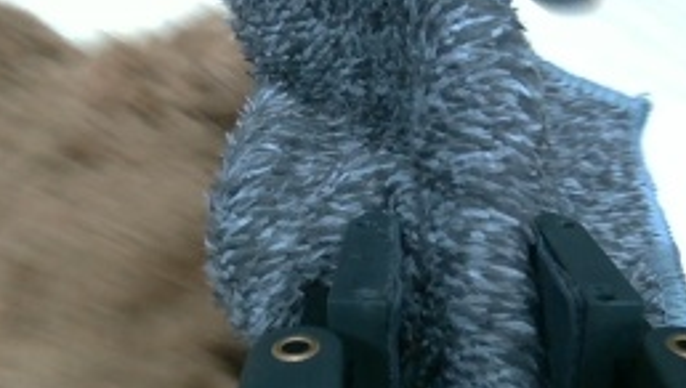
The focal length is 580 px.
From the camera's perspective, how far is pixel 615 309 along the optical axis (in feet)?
0.230

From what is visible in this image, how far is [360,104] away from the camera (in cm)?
12.6

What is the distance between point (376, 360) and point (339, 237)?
0.122ft

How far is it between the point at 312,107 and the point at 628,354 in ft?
0.293

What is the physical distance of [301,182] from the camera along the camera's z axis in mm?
122

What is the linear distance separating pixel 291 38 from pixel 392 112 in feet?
0.110

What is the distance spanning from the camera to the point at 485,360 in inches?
3.34

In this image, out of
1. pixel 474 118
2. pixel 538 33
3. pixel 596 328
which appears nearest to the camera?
pixel 596 328

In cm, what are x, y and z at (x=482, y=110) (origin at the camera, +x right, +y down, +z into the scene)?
(2.4, -1.4, 9.6)

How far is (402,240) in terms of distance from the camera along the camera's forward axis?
102 mm

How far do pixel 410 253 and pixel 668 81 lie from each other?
256 millimetres

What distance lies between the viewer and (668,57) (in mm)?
294

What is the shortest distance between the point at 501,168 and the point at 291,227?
4.3 cm

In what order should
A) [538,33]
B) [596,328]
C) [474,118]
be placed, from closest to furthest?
1. [596,328]
2. [474,118]
3. [538,33]

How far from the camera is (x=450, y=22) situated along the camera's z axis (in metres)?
0.101

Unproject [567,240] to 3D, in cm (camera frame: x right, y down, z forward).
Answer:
(3.5, 0.7, 8.6)

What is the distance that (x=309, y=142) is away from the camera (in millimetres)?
130

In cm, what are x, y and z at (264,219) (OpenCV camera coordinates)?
(-1.5, 0.5, 11.8)

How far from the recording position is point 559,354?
0.078 m

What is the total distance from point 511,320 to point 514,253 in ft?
0.035

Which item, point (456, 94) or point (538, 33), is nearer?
point (456, 94)

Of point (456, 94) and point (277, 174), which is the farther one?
point (277, 174)

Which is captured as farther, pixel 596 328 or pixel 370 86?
pixel 370 86
